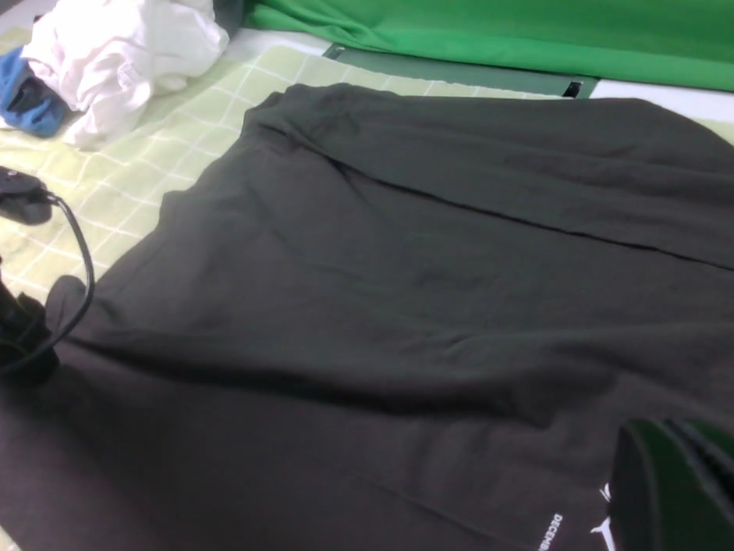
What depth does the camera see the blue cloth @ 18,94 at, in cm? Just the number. 77.6
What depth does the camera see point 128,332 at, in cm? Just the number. 54.8
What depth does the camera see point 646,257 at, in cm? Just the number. 50.2
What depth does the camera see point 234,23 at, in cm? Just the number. 83.9
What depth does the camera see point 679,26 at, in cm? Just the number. 60.5
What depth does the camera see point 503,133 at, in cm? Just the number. 62.1
